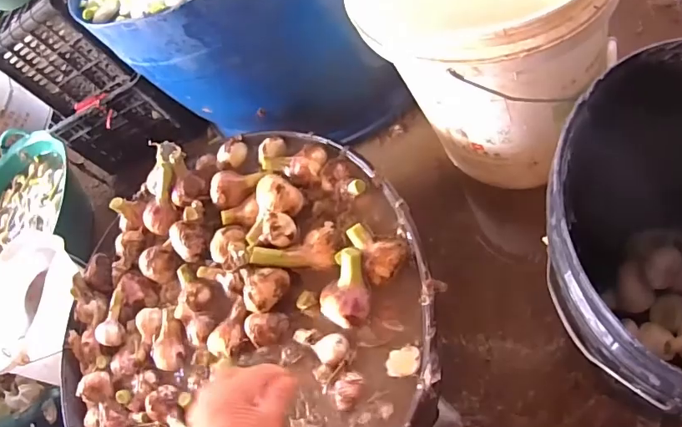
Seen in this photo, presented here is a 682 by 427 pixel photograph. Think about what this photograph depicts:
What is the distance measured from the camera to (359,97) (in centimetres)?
88.9

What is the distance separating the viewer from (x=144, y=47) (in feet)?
2.250

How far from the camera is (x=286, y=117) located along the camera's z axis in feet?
3.025

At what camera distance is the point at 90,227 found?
1278 millimetres

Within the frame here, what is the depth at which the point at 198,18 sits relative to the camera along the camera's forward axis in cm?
61.2

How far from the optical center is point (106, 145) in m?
1.238

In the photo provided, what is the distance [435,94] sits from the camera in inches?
23.60

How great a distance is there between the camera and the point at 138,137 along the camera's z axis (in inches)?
43.52

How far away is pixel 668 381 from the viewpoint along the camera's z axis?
27.6cm
